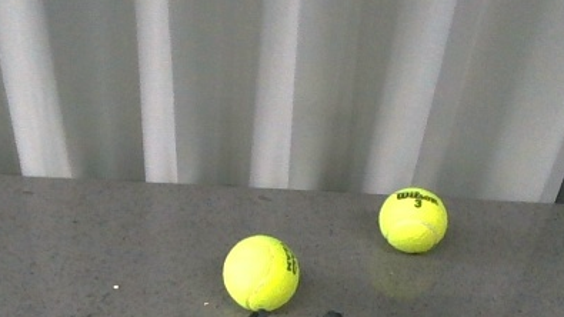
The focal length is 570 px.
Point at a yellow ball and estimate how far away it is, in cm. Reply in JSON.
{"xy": [260, 273], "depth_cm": 48.3}
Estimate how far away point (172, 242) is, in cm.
59.9
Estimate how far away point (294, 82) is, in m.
0.64
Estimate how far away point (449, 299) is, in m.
0.55
